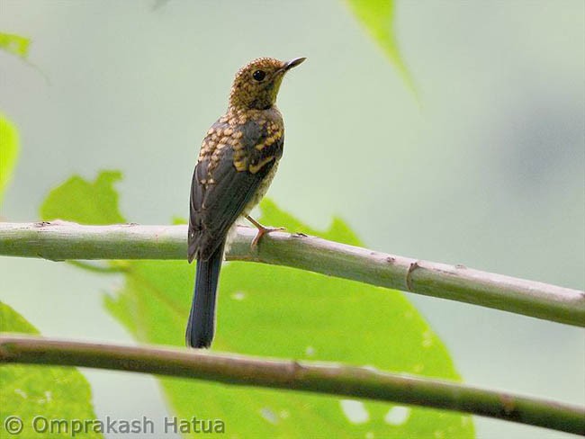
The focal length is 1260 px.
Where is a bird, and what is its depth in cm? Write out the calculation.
Position in the image: (231, 182)
Endpoints: (188, 344), (266, 58)
Size in pixels = √((266 − 188)² + (344 − 58)²) = 296 px
Physical size ≈ 14.5 cm
Distance = focal length × physical size / size in pixels = 1260 × 14.5 / 296 = 61.7 cm
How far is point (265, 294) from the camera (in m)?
0.462
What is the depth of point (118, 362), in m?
0.280
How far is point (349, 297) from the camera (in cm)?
44.6
